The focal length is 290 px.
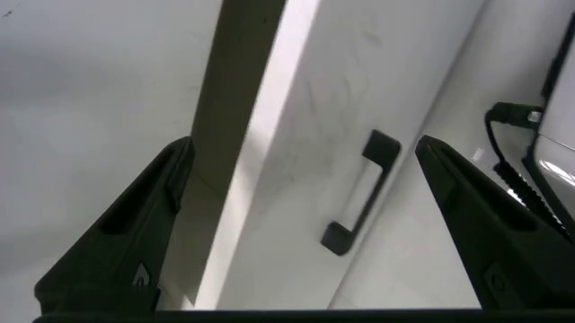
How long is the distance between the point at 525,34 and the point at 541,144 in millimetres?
266

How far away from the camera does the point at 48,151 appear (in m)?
0.12

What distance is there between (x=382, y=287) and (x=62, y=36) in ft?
2.21

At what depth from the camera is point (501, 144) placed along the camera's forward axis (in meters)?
0.41

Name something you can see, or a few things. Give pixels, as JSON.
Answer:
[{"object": "handle", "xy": [383, 150]}]

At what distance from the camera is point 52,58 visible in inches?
4.00

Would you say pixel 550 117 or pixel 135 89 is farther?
pixel 550 117

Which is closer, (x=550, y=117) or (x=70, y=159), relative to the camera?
(x=70, y=159)

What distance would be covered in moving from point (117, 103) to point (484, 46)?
54.8 centimetres

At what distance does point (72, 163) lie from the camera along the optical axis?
0.12 meters

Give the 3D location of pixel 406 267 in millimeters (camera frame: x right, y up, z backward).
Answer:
(243, -205, -611)

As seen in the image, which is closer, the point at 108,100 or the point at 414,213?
the point at 108,100

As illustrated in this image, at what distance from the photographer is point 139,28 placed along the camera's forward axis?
117mm

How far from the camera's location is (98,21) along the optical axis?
0.11m

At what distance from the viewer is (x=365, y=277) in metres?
0.65

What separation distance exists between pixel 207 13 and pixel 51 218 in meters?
0.12

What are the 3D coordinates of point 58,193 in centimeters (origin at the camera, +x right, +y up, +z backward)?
(-9.8, -1.1, -12.6)

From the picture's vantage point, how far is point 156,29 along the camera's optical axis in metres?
0.12
